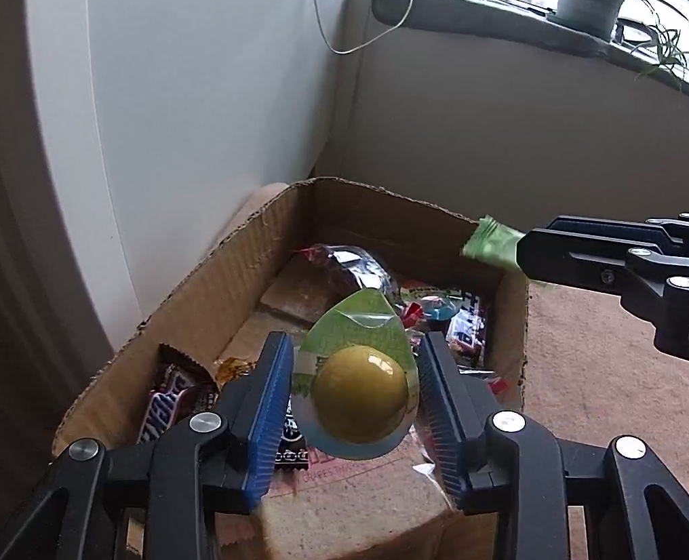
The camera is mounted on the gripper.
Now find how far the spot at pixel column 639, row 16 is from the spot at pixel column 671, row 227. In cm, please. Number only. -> 143.6
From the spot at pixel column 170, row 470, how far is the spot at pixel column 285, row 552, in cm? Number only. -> 10.1
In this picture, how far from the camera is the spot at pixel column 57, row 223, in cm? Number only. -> 14.4
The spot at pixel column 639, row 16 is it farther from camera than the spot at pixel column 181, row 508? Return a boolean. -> true
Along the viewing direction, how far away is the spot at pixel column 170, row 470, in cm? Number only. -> 6.6
